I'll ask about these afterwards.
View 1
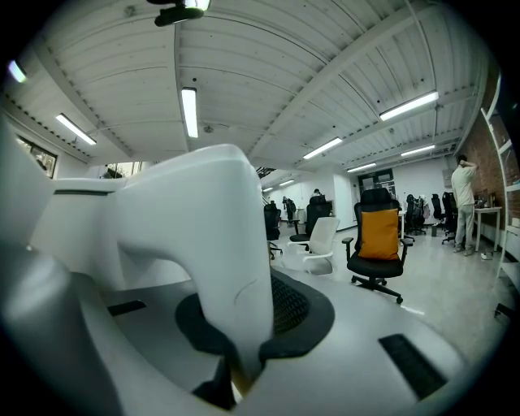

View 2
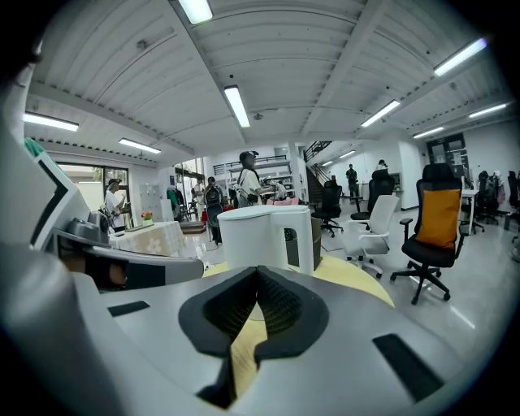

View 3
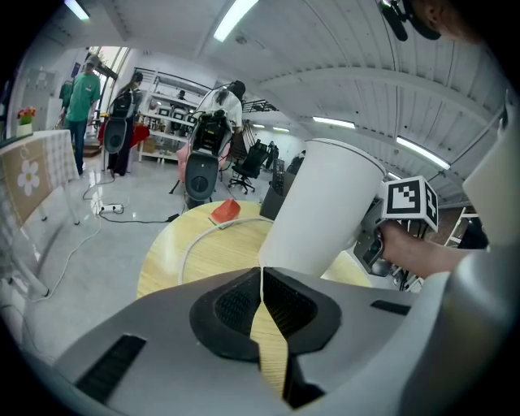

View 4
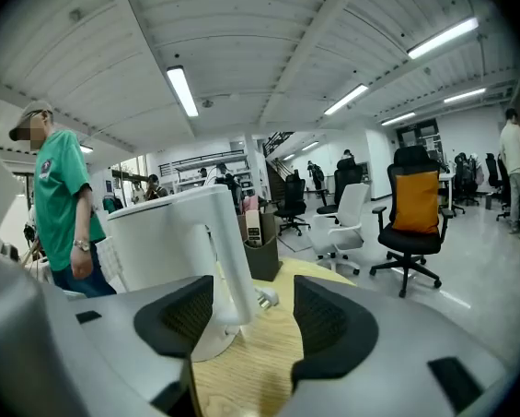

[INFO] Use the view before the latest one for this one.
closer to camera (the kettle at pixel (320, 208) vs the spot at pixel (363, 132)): The kettle at pixel (320, 208)
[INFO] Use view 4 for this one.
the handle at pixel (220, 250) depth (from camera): 0.4 ft
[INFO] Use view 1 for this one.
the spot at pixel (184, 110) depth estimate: 4.7 ft
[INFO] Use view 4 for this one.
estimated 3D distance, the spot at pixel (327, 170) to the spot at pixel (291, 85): 10.1 ft
